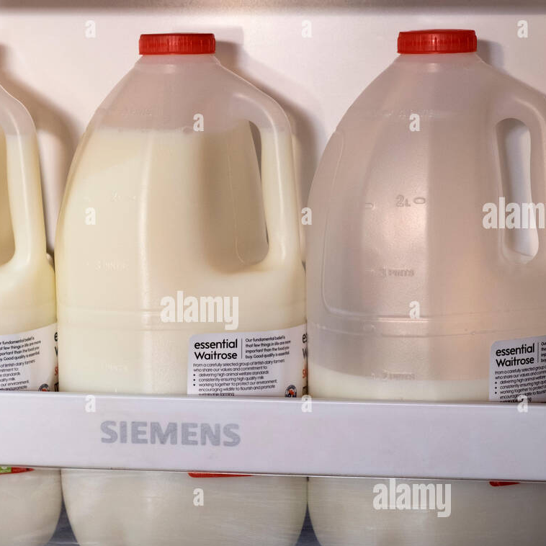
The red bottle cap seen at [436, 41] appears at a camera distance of 0.780 m.
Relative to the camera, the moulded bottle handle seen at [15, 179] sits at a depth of 0.807 m.
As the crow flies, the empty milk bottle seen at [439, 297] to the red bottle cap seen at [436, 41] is 0.134 m.
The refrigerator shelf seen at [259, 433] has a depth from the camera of 0.763 m.
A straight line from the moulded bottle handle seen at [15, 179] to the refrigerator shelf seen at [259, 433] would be 0.192 m long.
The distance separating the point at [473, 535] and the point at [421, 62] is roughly 0.252 m.
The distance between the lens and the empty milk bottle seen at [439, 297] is 0.771 m.
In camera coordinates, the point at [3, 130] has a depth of 0.823 m.
